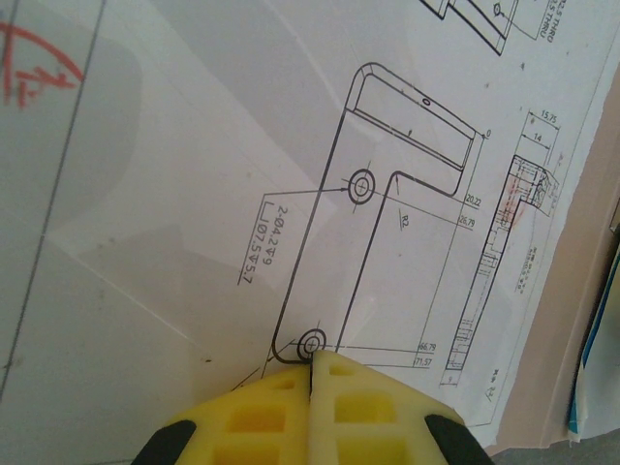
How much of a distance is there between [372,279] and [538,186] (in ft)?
0.251

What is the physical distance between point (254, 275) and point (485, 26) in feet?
0.290

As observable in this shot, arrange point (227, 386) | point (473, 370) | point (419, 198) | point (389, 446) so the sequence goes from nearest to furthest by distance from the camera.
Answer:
1. point (389, 446)
2. point (227, 386)
3. point (419, 198)
4. point (473, 370)

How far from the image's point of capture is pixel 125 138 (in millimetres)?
60

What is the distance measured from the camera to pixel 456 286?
4.58 inches

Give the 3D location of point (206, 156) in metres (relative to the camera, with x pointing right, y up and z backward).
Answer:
(-0.018, 0.014, -0.068)

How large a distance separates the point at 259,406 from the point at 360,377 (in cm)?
2.1

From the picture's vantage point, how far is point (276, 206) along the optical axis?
0.253 ft

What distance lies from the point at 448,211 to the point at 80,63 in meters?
0.091

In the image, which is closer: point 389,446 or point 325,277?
point 389,446

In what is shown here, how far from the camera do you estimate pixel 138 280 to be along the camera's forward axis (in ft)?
0.216

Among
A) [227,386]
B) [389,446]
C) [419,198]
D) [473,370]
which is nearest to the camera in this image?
[389,446]

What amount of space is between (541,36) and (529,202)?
0.169ft

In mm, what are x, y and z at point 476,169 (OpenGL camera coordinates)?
(49, 19, -109)

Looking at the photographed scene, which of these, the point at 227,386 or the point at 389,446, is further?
the point at 227,386

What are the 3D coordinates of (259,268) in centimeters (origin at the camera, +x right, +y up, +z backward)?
(-0.9, -0.7, -7.8)

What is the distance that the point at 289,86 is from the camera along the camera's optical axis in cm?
7.3

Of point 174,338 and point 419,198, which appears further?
point 419,198

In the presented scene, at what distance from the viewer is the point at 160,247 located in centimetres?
6.7

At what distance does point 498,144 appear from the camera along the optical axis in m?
0.113

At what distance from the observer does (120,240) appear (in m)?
0.063

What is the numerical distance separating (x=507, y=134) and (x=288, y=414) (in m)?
0.101

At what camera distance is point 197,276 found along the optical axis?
0.071 meters
